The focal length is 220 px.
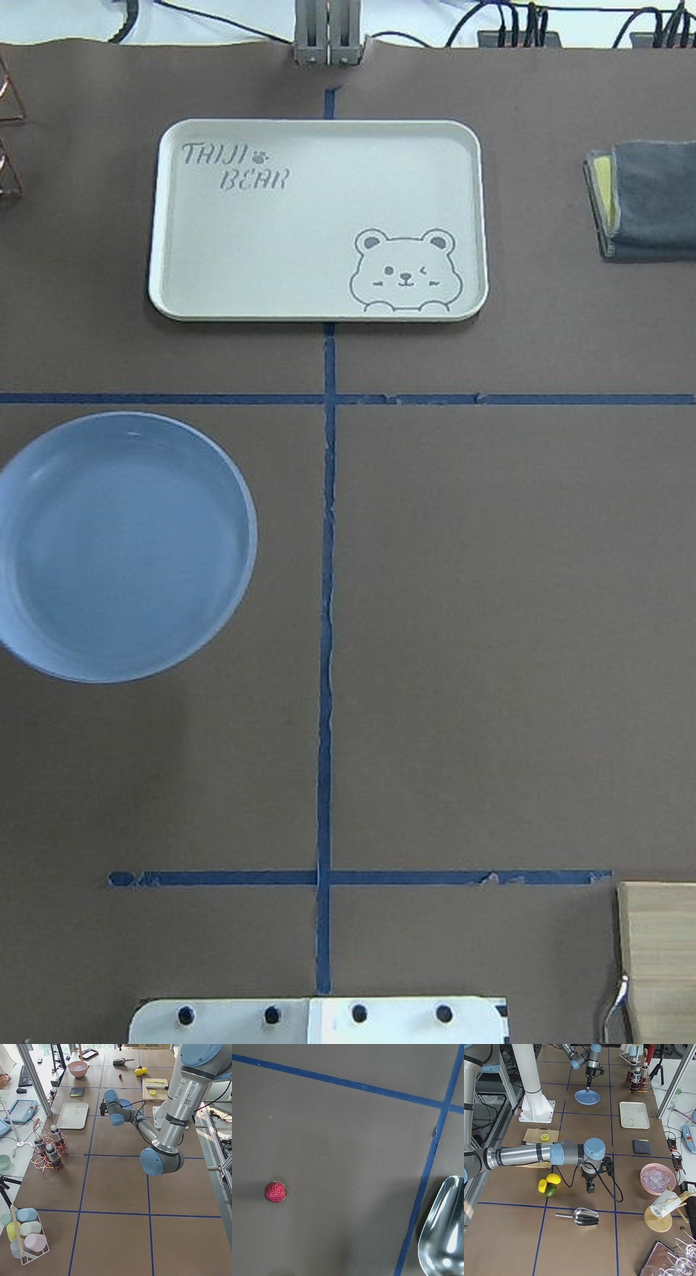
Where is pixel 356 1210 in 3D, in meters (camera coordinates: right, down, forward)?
(0.014, 0.078, 0.344)

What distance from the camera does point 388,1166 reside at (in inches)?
13.19

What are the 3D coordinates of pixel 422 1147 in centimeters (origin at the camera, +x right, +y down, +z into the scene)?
(10.9, -1.7, 32.9)

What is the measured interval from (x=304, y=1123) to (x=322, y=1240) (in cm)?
18.6

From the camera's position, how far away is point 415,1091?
1.064 feet

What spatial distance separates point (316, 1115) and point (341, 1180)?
0.106m

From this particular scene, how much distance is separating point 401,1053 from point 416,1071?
0.034 meters

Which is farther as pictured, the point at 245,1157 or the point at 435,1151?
the point at 245,1157

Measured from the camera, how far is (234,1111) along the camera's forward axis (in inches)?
13.68

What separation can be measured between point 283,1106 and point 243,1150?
0.097m

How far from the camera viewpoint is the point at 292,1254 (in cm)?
35.6

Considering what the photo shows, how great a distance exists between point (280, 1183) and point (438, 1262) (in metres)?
0.257

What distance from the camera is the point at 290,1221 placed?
1.158 ft

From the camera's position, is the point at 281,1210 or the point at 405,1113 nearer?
the point at 405,1113

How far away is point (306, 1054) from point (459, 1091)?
23.0 centimetres

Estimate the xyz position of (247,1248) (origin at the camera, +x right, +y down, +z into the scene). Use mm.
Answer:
(-165, 145, 362)

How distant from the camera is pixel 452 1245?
31.2 centimetres

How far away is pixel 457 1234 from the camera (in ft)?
1.021

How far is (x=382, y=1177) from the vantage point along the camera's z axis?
1.105ft

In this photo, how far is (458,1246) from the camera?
311 mm
